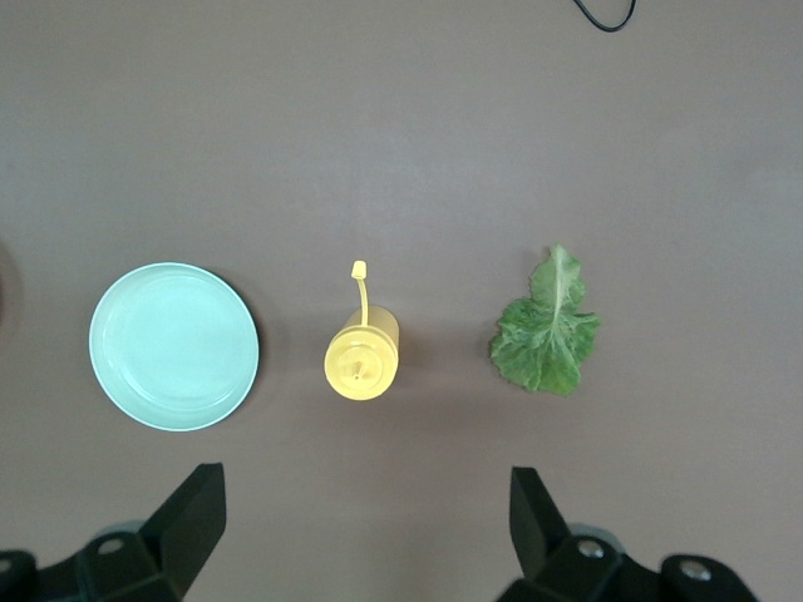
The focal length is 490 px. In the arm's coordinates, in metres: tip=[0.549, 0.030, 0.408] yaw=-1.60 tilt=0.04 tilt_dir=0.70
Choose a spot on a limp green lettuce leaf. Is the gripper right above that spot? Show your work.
Limp green lettuce leaf: pixel (540, 348)
Spot straight below the gripper: (397, 348)
Gap right in the picture ≈ 0.158 m
Gap up in the picture ≈ -0.026 m
Picture right, in the arm's axes = (cos(yaw), sin(yaw)) = (cos(-1.60), sin(-1.60)) = (-0.029, -1.000)
Picture up, in the arm's axes = (-sin(yaw), cos(yaw)) = (1.000, -0.029)
Move = gap right · picture right + gap up · picture up = 0.158 · (-0.029, -1.000) + (-0.026) · (1.000, -0.029) = (-0.031, -0.157) m
Target = tip + move = (0.549, 0.030) + (-0.031, -0.157) = (0.518, -0.127) m
Distance to move = √((-0.031)² + (-0.157)²) = 0.160 m
Lined up (within 0.02 m)? 0.160 ≥ 0.02, so no
